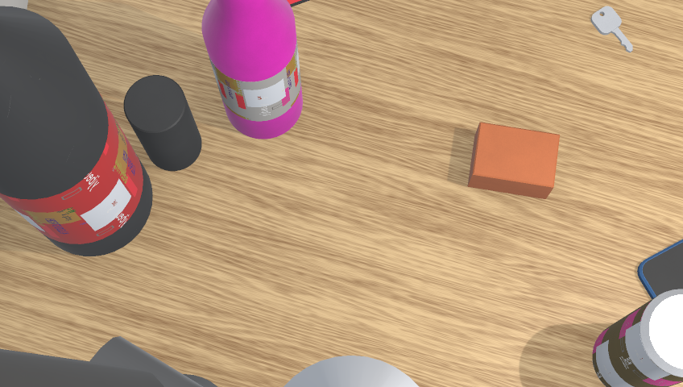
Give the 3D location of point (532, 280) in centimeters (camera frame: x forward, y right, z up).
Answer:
(76.8, 14.0, -6.3)

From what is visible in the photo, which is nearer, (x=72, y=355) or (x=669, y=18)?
(x=72, y=355)

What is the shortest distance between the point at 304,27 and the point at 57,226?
0.26 metres

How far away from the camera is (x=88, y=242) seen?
0.73 meters

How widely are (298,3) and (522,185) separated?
22.9 cm

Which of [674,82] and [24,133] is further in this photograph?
[674,82]

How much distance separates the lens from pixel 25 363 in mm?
349

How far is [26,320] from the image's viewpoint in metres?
0.76

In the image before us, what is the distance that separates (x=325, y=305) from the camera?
763 mm

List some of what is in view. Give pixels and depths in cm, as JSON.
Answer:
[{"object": "block", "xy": [514, 160], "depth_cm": 75.9}]

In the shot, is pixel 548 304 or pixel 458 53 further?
pixel 458 53

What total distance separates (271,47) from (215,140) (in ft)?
0.52

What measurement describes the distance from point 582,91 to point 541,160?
0.09 metres

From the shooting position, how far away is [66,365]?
0.40m

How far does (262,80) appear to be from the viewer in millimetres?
688

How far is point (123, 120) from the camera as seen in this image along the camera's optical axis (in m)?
0.80

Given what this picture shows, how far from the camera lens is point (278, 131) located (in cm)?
78.9

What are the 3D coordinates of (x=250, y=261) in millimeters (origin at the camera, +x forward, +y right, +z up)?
(772, -67, -50)
